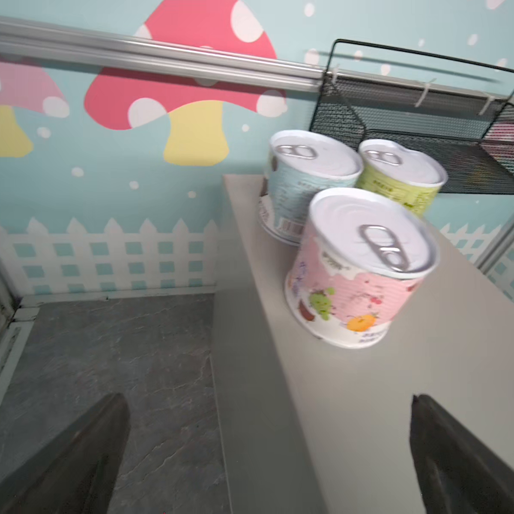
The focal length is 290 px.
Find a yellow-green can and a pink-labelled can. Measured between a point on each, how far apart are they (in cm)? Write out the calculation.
Yellow-green can: pixel (402, 174), depth ≈ 23.2 cm
Pink-labelled can: pixel (368, 252), depth ≈ 14.9 cm
Gap across the image ≈ 8.1 cm
Depth gap = 23.2 − 14.9 = 8.3 cm
Distance = √(gap across the image² + depth gap²) = √(8.1² + 8.3²) = 11.6 cm
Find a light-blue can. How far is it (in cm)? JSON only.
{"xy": [311, 163], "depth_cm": 21.4}
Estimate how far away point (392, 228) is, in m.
0.170
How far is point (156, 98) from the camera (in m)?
0.424
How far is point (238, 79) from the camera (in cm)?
40.4
